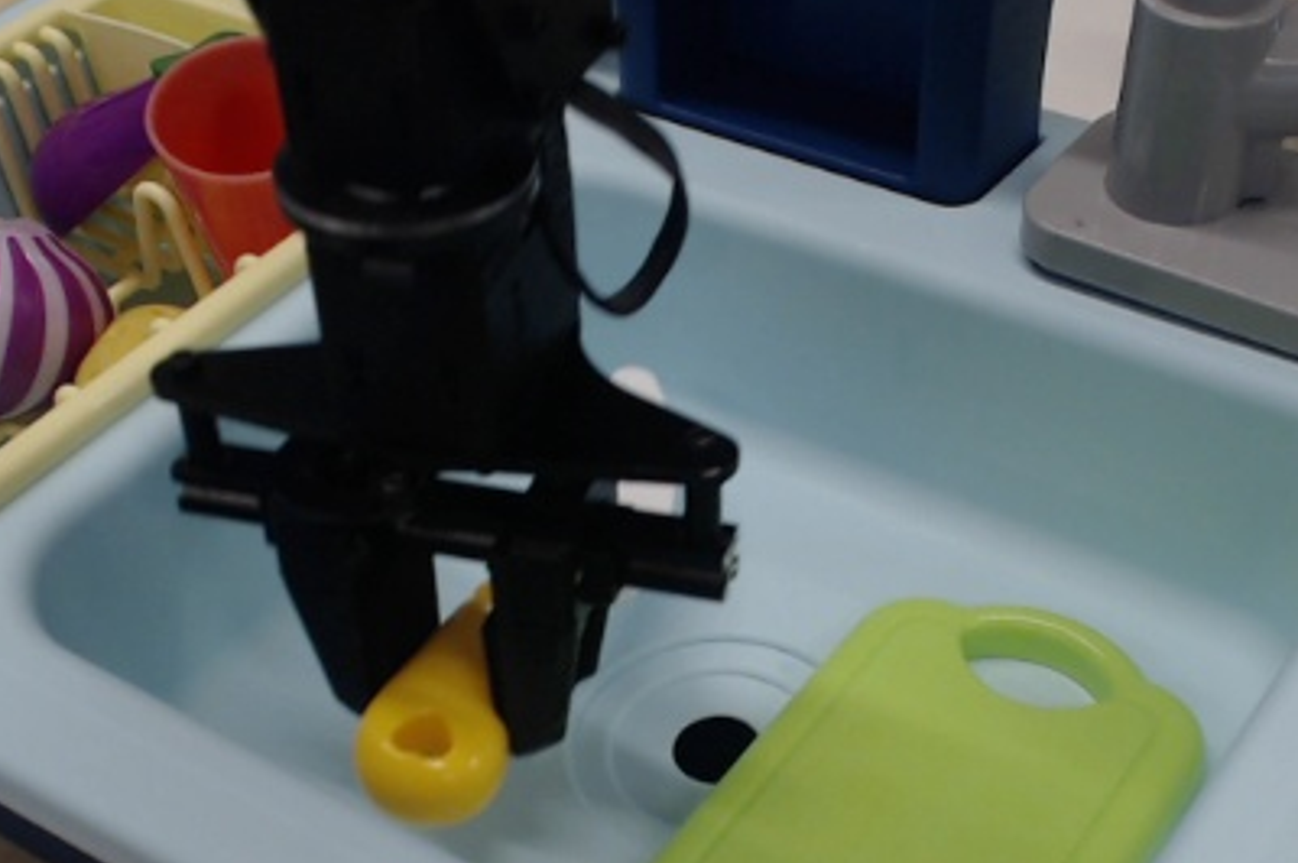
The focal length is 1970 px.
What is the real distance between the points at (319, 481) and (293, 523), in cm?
0.9
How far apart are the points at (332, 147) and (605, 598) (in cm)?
10.2
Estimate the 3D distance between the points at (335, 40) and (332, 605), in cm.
10.5
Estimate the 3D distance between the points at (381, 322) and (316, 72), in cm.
4.0
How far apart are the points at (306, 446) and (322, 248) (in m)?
0.049
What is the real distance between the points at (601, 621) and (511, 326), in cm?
6.8
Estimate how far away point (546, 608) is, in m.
0.333
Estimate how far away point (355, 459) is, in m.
0.345
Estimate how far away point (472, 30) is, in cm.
28.0
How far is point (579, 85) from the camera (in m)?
0.297
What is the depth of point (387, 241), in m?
0.286
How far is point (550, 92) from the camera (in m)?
0.289
